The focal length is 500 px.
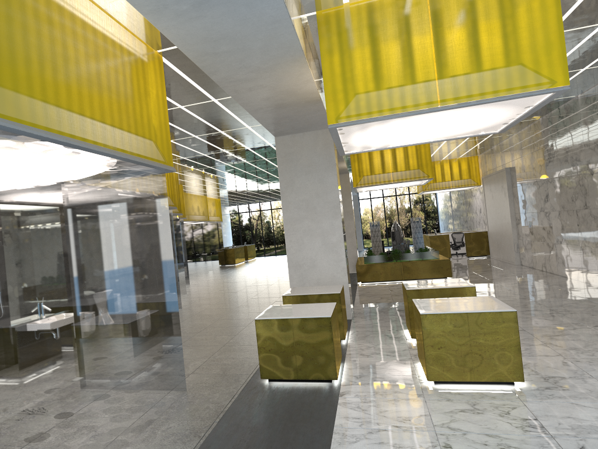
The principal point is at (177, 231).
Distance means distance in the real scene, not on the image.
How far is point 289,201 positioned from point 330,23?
7.26 meters

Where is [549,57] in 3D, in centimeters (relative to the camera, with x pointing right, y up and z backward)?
(494, 231, -660)

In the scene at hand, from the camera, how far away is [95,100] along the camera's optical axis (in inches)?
254

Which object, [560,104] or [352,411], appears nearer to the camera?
[352,411]

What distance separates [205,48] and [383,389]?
19.3 feet

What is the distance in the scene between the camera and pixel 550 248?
753 inches

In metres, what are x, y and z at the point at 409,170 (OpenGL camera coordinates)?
(9.48, 2.52, -20.42)

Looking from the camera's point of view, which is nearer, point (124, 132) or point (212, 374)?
point (124, 132)

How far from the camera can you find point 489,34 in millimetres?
6845

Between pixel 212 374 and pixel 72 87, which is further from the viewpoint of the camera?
pixel 212 374

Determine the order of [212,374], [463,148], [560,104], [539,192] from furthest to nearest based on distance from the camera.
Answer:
[463,148] → [539,192] → [560,104] → [212,374]

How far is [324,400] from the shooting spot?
300 inches

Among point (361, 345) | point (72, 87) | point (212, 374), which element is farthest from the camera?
point (361, 345)

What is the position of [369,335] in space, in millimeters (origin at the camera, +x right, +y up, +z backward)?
(4471, -2418, -11625)

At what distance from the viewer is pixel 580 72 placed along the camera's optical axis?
41.5ft

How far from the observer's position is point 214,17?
6.23m

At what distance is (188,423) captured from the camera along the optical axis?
7.17 meters

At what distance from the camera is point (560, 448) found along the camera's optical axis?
541 cm

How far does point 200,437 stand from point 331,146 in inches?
386

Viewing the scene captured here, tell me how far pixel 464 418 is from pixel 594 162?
42.1 feet

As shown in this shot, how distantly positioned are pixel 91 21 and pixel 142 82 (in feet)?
5.08

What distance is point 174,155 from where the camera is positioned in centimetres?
1923

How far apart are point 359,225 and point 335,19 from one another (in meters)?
43.0
